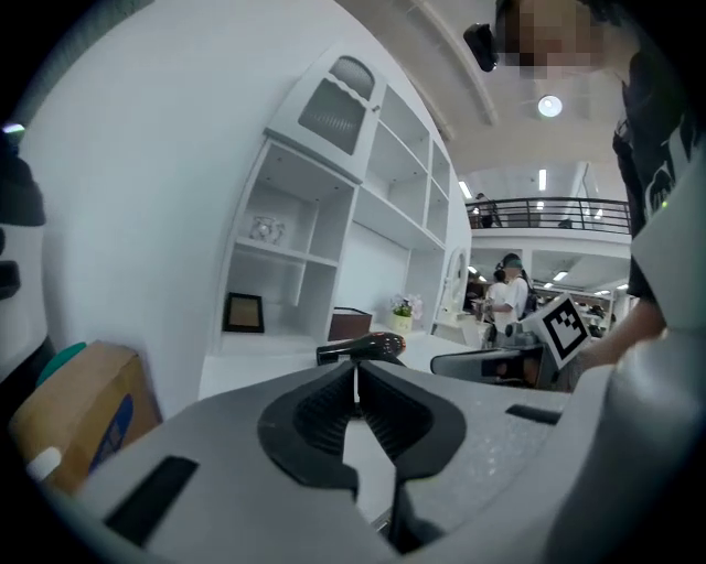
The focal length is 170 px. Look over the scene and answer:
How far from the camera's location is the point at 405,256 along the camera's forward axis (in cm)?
106.5

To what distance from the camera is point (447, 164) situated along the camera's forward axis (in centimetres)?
92.1

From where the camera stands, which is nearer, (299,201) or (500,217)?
(299,201)

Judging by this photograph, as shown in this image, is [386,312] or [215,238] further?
[386,312]

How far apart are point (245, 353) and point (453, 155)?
6.505 metres

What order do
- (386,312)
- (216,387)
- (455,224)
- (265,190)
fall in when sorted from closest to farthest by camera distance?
(216,387), (265,190), (386,312), (455,224)

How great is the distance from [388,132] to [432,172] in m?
0.664

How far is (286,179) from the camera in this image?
0.450 meters

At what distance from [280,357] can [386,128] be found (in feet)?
2.778

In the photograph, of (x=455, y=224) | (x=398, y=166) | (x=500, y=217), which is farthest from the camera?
(x=500, y=217)

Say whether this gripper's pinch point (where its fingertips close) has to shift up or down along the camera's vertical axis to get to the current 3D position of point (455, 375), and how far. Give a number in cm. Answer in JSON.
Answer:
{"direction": "down", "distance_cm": 5.0}

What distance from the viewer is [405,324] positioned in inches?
31.87

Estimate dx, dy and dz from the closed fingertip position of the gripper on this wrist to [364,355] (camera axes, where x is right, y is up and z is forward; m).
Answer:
(0.017, -0.126, 0.270)

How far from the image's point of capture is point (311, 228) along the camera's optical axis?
0.633 metres

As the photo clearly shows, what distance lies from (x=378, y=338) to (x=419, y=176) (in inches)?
32.33

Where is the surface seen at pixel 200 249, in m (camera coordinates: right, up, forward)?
(-0.292, 0.059, 0.247)

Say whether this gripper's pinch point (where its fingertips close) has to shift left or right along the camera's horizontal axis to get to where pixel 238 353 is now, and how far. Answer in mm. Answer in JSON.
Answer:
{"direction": "left", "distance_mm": 267}

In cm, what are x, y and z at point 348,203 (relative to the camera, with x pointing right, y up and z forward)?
(-1.9, 23.0, 46.6)

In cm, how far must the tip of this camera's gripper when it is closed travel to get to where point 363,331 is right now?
55.4

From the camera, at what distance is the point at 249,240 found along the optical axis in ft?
1.009

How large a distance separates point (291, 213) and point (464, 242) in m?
2.252

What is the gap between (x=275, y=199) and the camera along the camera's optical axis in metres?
0.528

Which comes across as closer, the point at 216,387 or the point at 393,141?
the point at 216,387

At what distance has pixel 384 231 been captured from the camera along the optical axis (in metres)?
0.840

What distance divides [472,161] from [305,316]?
6175 millimetres

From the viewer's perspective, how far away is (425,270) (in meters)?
0.989

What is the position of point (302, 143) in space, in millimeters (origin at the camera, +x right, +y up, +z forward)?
(-123, 329, 324)
